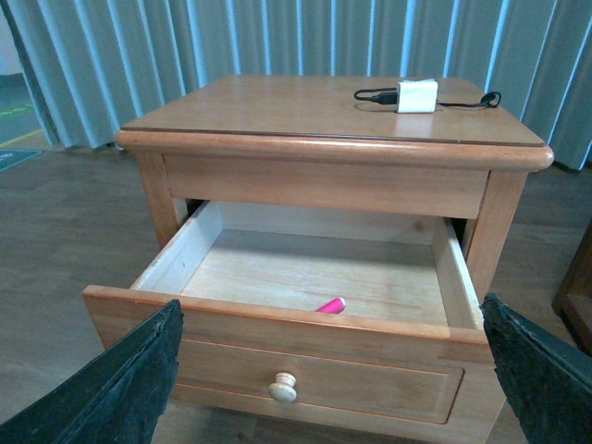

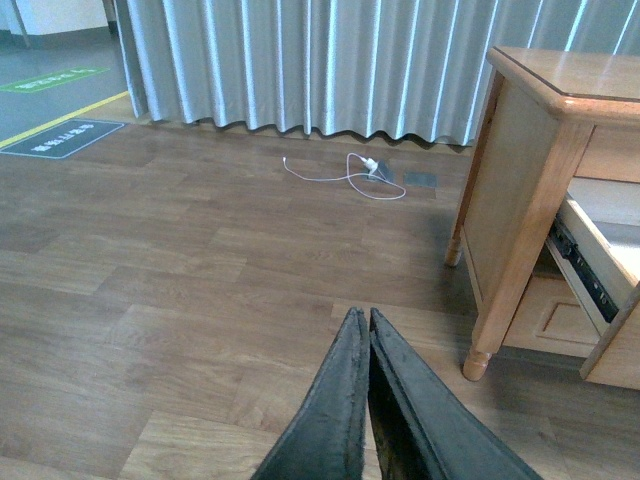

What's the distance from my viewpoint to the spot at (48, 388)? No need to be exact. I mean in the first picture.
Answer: 71 centimeters
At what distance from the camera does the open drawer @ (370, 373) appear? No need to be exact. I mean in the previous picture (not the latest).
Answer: 31 centimeters
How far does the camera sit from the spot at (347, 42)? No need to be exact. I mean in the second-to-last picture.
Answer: 143 centimeters
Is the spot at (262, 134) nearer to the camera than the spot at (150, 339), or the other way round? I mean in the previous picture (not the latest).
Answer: The spot at (150, 339)
